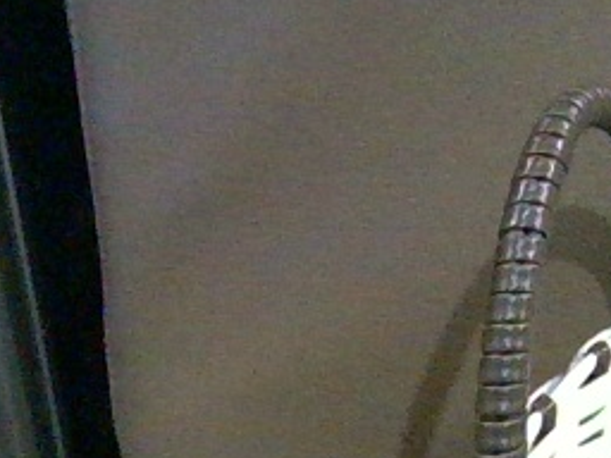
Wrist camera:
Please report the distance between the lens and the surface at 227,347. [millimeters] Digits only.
358
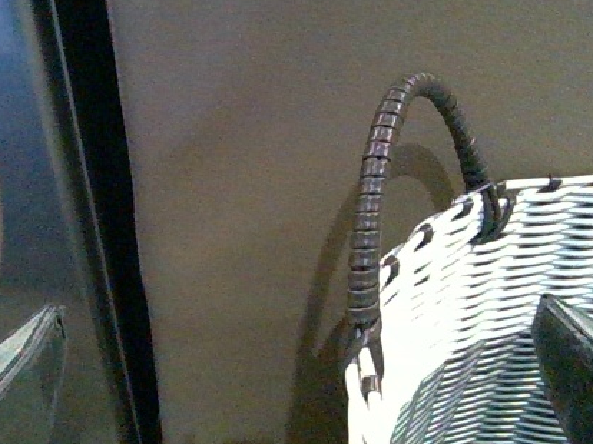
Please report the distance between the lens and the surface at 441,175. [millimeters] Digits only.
345
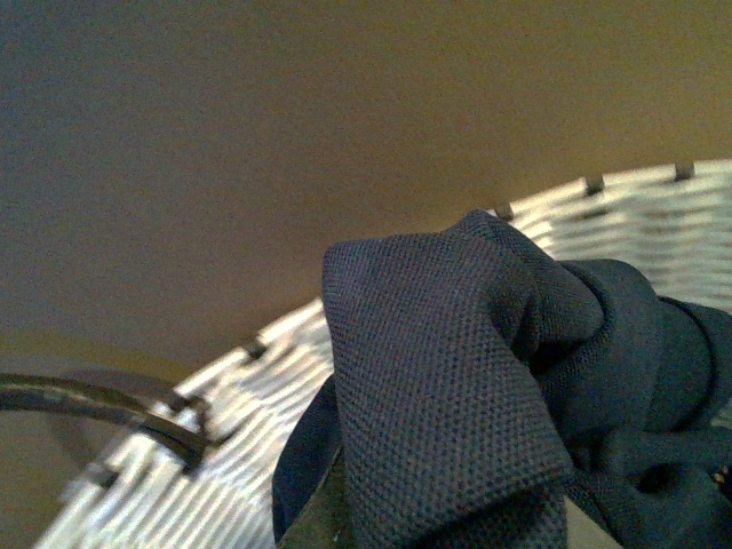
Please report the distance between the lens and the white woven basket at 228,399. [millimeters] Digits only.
177
